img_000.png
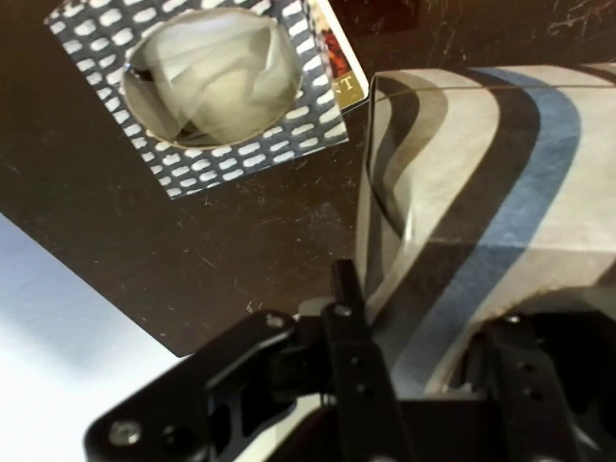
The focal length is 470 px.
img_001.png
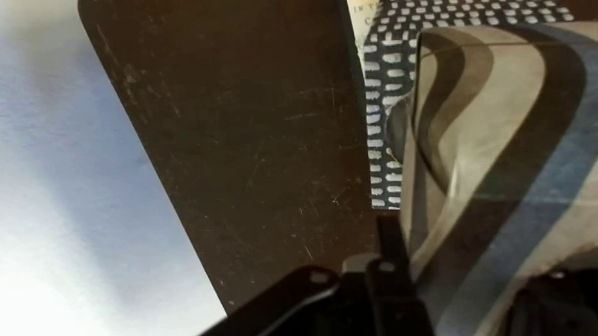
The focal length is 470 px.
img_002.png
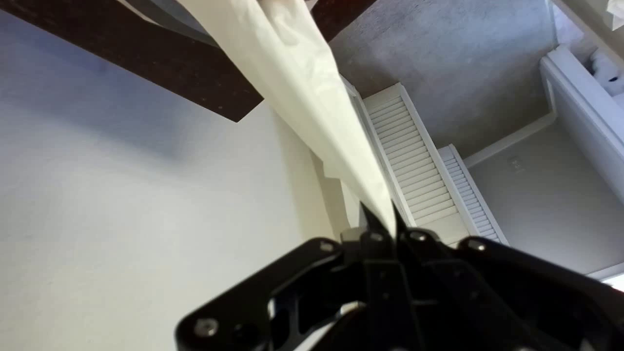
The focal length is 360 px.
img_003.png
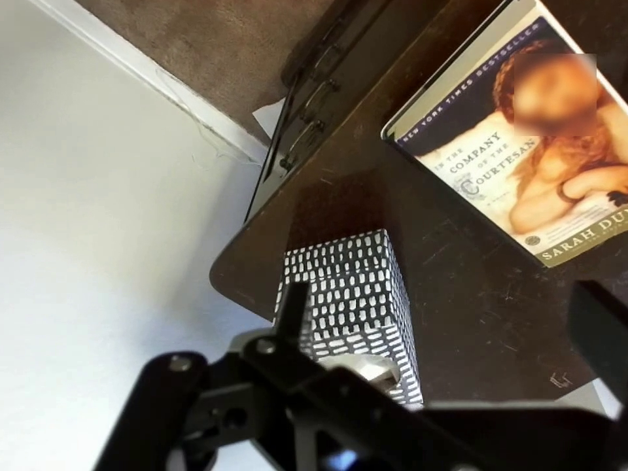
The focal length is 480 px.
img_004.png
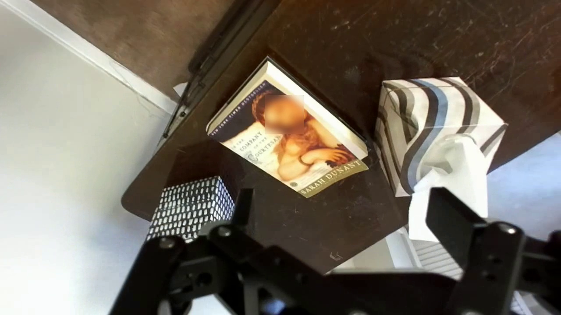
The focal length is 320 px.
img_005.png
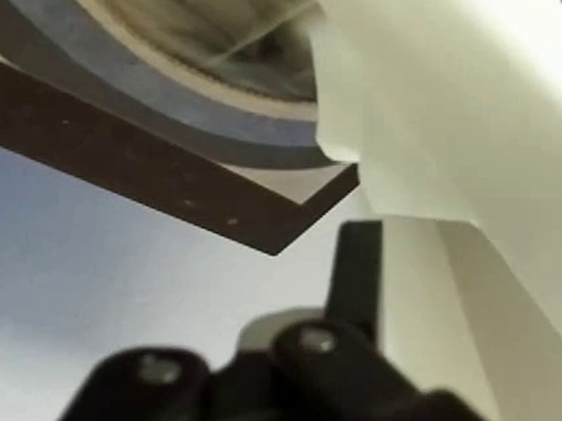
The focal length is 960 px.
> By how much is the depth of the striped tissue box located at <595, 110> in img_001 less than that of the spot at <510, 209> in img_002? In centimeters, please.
265.1 centimetres
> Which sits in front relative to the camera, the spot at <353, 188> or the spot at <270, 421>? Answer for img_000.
the spot at <270, 421>
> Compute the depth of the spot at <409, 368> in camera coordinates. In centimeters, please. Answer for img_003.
40.9 centimetres
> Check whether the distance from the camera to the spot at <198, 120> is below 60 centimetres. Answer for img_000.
yes
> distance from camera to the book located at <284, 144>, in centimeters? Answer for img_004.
46.3 centimetres
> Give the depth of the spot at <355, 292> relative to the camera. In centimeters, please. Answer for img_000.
14.3 centimetres
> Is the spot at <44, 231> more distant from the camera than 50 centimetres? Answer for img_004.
yes
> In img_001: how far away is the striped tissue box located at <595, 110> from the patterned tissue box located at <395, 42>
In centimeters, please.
14.4 centimetres
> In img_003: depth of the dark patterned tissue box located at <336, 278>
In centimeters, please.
43.5 centimetres
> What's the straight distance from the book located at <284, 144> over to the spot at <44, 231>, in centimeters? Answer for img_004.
61.8 centimetres
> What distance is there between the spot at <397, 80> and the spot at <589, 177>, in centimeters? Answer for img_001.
16.0 centimetres
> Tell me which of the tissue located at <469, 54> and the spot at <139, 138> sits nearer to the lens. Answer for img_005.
the tissue located at <469, 54>
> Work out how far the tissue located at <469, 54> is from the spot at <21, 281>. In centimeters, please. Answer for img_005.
82.7 centimetres
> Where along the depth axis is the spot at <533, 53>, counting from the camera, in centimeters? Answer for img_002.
208.5 centimetres
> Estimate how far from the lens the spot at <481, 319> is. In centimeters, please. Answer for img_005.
148.8 centimetres
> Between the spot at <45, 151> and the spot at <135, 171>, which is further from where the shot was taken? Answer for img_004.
the spot at <135, 171>
